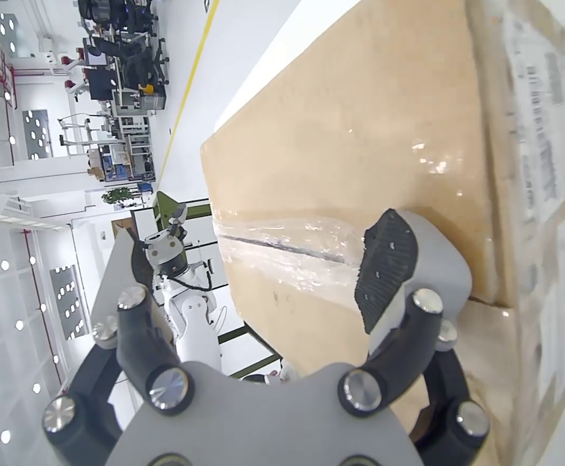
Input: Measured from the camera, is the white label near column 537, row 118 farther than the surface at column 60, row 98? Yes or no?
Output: no
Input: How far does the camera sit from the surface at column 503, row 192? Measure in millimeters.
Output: 74 millimeters
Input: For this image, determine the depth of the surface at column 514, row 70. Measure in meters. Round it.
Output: 0.08 meters
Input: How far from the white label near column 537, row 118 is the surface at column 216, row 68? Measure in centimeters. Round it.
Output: 241 centimeters
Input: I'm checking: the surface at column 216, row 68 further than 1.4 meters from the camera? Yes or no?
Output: yes
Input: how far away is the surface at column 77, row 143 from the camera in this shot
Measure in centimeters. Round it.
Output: 453 centimeters
